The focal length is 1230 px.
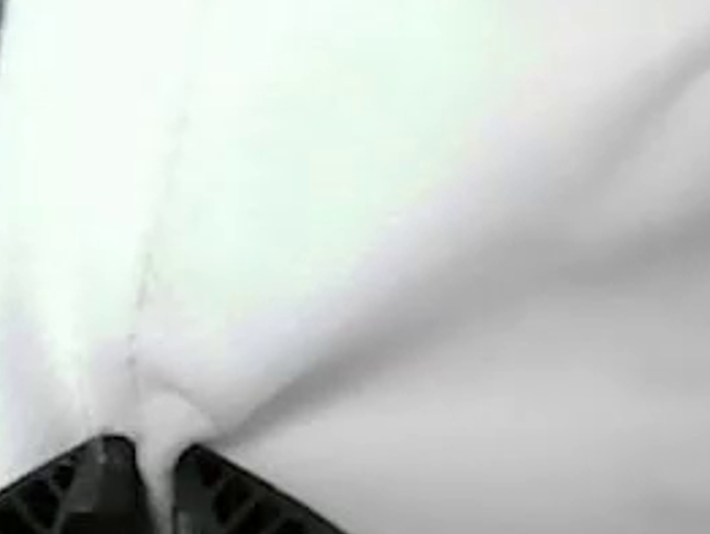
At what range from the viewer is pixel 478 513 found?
0.123 meters

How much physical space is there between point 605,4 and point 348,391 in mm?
42

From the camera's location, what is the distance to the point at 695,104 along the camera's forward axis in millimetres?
114

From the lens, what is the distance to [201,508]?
111 mm

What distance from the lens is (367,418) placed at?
0.395 ft

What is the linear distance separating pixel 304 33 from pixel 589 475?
0.051 metres

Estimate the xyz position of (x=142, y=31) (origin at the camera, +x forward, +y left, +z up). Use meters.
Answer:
(0.113, 0.020, 0.022)

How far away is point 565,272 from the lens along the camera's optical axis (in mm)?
118

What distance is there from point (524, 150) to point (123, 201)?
0.121 ft

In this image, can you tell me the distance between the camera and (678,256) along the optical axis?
11.9 centimetres

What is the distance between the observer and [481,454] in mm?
122

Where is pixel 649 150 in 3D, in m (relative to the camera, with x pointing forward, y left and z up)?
(0.114, -0.026, 0.010)

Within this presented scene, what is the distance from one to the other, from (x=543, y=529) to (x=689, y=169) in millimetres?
37

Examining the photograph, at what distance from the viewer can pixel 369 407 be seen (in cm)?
12.0

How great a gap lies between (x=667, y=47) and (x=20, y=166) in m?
0.059

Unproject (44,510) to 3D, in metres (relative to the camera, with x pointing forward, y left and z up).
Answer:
(0.110, 0.028, -0.022)

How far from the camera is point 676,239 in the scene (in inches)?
4.64

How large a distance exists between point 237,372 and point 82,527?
2.0 centimetres
